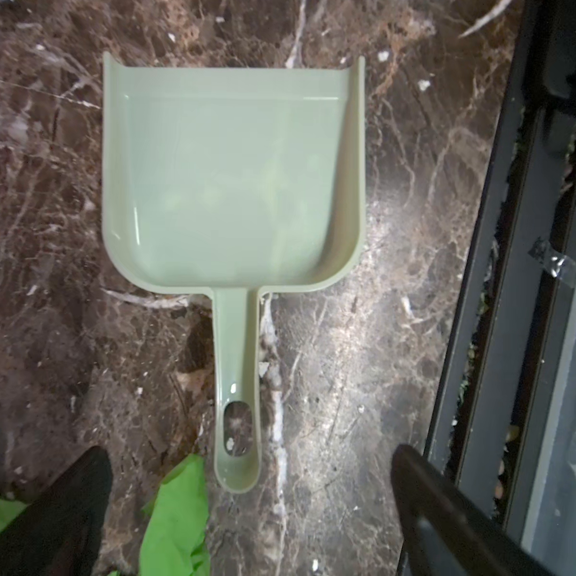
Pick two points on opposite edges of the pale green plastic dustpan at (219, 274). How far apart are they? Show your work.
True span ≈ 11.1 cm
Edge pixels: (120, 273), (343, 276)
Span in the image = sqrt((343 - 120)^2 + (276 - 273)^2) = 223 px
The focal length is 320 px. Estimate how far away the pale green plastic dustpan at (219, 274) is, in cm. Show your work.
Depth = focal length * true span / span in the image = 320 * 11.1 / 223 = 15.9 cm
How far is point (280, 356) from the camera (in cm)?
16.8
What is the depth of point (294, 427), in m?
0.167
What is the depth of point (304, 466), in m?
0.167
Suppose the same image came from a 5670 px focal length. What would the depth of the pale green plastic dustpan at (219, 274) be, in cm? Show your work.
Depth = focal length * true span / span in the image = 5670 * 11.1 / 223 = 282.2 cm
